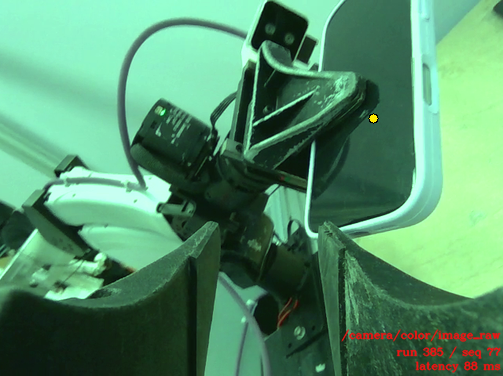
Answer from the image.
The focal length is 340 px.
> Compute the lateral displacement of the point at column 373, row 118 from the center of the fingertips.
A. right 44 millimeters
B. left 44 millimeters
A. right 44 millimeters
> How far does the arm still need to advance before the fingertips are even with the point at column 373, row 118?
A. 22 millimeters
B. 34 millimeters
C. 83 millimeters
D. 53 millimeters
B. 34 millimeters
